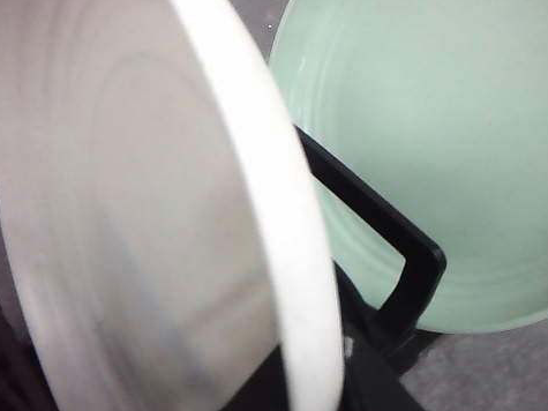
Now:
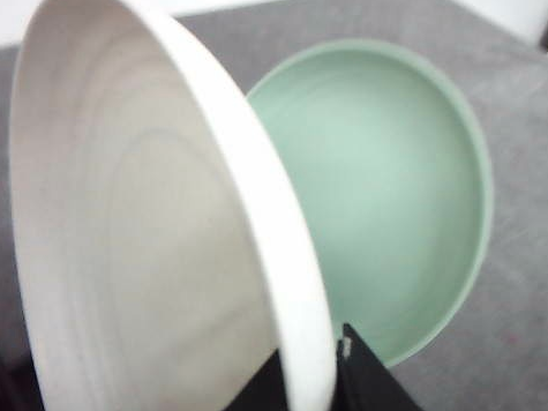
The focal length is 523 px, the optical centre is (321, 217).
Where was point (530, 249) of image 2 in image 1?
out of view
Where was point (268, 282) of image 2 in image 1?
moved
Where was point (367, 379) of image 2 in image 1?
on the gripper
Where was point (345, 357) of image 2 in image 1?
on the gripper
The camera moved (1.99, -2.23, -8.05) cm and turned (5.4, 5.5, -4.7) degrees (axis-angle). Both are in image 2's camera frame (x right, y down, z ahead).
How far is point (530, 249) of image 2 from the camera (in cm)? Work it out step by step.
Match in image 1: out of view, so can't triangulate
Depth: about 47.6 cm
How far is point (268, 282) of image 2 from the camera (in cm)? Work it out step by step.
Match in image 1: it moved, so can't triangulate
Depth: about 8.1 cm
